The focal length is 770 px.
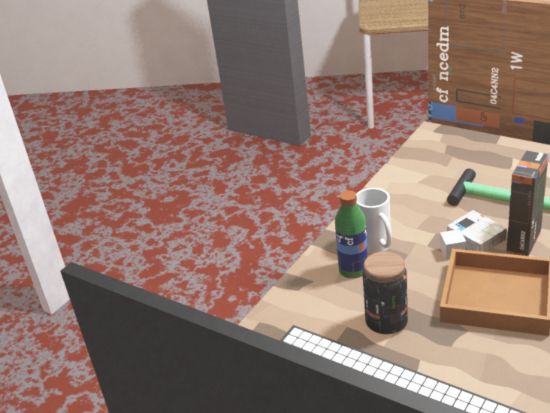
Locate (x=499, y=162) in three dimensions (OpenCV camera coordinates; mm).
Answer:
(499, -97, 1712)

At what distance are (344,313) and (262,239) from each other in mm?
1418

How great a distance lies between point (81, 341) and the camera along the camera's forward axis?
2441mm

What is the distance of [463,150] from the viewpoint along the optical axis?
69.70 inches

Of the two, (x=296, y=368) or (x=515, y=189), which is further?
(x=515, y=189)

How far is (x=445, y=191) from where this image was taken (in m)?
1.64

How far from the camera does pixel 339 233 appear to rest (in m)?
1.40

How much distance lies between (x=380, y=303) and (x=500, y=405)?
0.24 meters

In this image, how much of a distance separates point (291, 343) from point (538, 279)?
0.46 meters

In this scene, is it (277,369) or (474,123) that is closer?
(277,369)

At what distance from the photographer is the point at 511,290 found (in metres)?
1.36

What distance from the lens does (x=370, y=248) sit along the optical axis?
1.49m

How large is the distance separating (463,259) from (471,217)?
0.403 feet

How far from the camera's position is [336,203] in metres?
2.91

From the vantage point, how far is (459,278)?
1.41 metres

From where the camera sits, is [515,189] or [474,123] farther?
[474,123]

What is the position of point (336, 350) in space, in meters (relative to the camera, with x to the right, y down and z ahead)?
(0.101, 0.237, 1.273)
